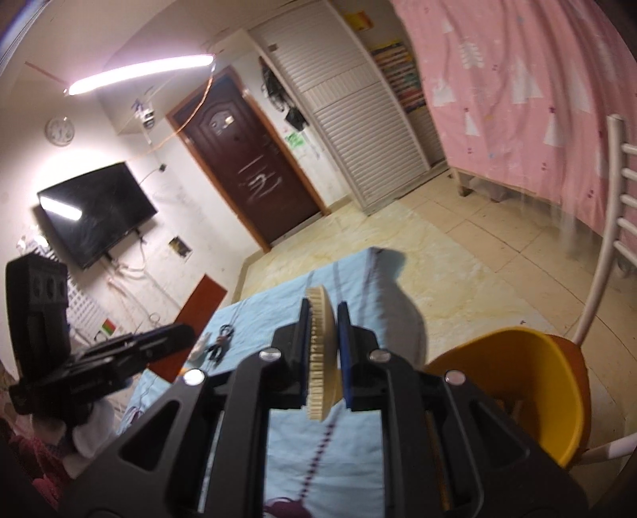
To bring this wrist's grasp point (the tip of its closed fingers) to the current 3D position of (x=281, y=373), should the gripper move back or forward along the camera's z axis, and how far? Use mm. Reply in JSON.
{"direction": "back", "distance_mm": 53}

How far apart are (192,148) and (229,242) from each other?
119.7cm

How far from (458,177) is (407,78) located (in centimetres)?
106.1

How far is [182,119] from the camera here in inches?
83.85

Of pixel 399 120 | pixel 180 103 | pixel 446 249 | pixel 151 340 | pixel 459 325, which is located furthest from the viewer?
pixel 180 103

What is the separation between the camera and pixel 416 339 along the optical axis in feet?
1.103

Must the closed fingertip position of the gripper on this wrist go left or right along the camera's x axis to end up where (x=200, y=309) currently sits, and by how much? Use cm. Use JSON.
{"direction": "left", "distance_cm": 9.5}

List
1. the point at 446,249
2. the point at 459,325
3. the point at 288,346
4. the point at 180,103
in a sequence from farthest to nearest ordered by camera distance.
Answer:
the point at 180,103 > the point at 446,249 > the point at 459,325 > the point at 288,346

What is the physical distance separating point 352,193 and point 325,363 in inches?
83.33

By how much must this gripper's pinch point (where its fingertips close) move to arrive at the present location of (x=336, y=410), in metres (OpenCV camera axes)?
(0.011, 0.105, 0.055)

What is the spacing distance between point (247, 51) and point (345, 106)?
4.191ft

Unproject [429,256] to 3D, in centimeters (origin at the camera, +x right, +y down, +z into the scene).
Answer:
(64.0, 3.2, 137.6)

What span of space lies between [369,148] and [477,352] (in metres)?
1.977

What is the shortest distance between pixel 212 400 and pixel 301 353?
37 mm

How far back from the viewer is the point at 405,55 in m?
1.612

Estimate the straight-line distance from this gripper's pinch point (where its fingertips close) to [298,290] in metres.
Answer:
0.249

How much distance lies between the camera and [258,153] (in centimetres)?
251.2

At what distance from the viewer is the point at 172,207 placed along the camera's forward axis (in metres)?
2.036

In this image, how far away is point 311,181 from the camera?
2.638 m

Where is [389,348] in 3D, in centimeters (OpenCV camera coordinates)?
(6.5, 9.5, 22.2)

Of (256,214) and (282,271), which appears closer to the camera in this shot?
(282,271)

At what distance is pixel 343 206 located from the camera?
9.004ft

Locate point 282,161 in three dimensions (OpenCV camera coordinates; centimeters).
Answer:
(-44.6, -99.4, 258.3)

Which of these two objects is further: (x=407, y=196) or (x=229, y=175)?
(x=229, y=175)

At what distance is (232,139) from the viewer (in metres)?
2.401

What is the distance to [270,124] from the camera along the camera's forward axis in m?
2.279

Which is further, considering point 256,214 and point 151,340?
point 256,214
